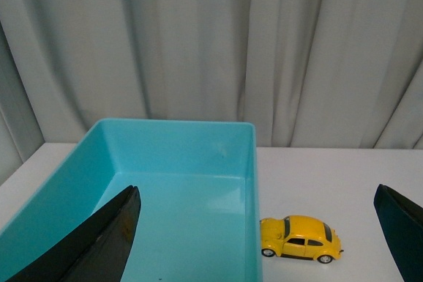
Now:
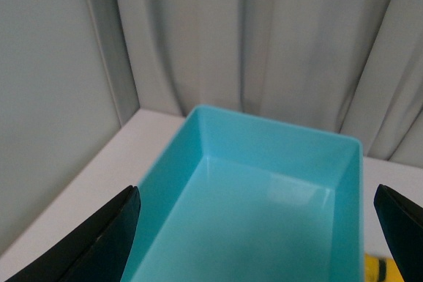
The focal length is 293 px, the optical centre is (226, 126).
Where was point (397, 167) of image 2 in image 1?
[296, 150]
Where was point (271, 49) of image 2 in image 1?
[163, 58]
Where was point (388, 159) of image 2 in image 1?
[289, 145]
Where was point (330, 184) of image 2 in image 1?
[240, 174]
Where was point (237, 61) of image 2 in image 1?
[134, 74]
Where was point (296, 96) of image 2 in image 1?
[196, 100]
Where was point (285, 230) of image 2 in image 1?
[202, 221]
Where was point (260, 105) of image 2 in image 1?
[166, 116]
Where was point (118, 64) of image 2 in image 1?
[12, 94]
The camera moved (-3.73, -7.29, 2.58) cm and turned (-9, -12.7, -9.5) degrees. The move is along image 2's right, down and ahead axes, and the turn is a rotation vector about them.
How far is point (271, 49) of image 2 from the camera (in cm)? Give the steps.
In image 1: (163, 58)
Lens distortion: small
With the camera's turn undone = (163, 58) rotated by (9, 12.7, 9.5) degrees = (244, 5)
Shift in y = 5 - 49 = -44 px
Pixels from centre = 5 - 126 = -121 px
Depth = (focal length × move down - pixels from centre × move ahead) / shift = (293 × (-7.29) - (-121) × 2.58) / (-44) = (-2135.97 - (-312.18)) / (-44) = -1823.79 / (-44) = 41.4 cm
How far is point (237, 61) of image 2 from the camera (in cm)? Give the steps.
In image 1: (134, 74)
Lens distortion: small
With the camera's turn undone = (134, 74) rotated by (9, 12.7, 9.5) degrees = (213, 19)
Shift in y = 19 - 61 = -42 px
Pixels from centre = 19 - 126 = -107 px
Depth = (focal length × move down - pixels from centre × move ahead) / shift = (293 × (-7.29) - (-107) × 2.58) / (-42) = (-2135.97 - (-276.06)) / (-42) = -1859.91 / (-42) = 44.3 cm
